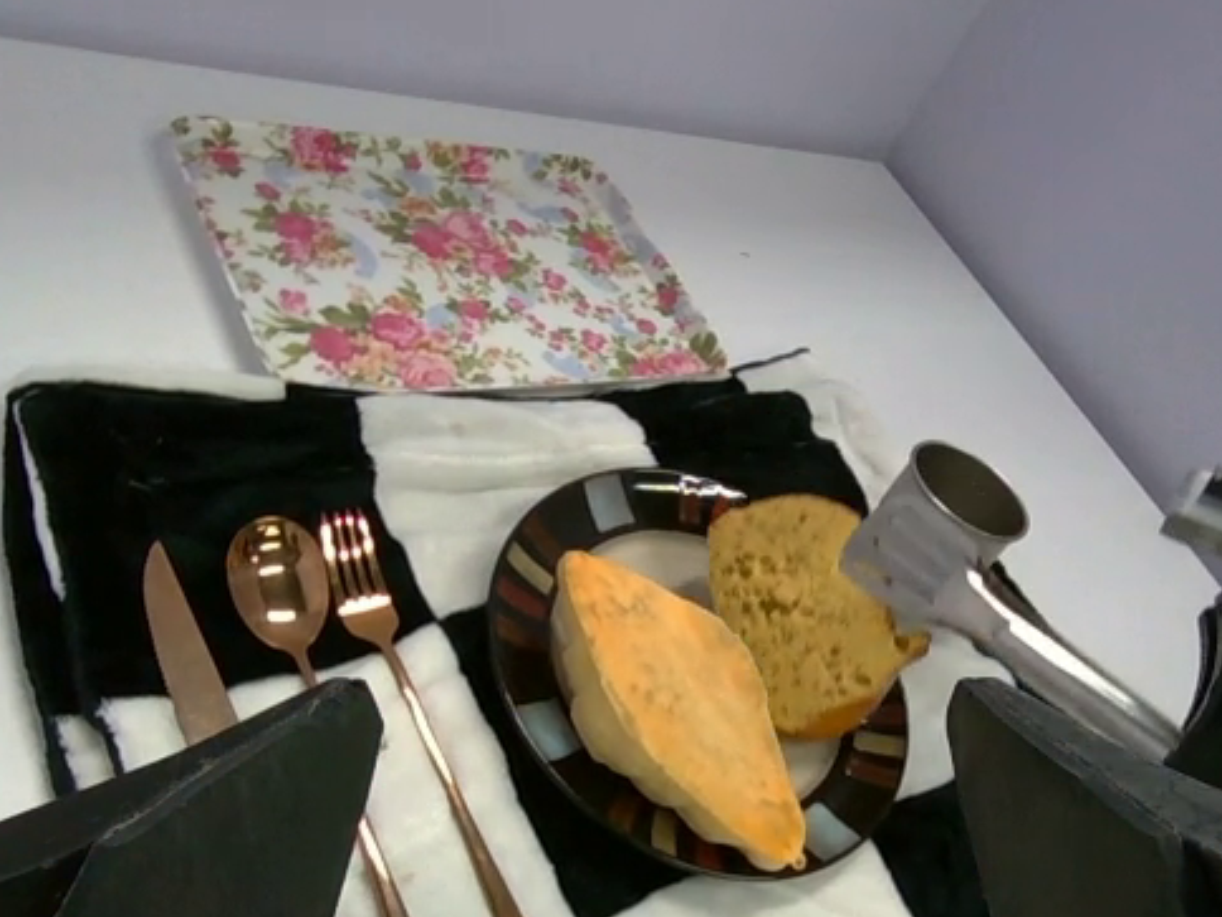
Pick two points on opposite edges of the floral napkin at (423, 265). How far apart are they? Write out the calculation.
True size ≈ 29.1 cm
Endpoints: (218, 248), (681, 287)
Size in pixels = √((681 − 218)² + (287 − 248)²) = 465 px
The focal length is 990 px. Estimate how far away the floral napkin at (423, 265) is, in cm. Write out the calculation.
Depth = focal length × true size ÷ size in pixels = 990 × 29.1 ÷ 465 = 62.0 cm
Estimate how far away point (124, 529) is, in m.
0.386
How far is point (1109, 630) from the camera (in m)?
0.696
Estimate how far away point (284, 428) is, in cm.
44.7
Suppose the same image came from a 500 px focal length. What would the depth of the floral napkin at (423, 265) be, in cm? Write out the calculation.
Depth = focal length × true size ÷ size in pixels = 500 × 29.1 ÷ 465 = 31.3 cm
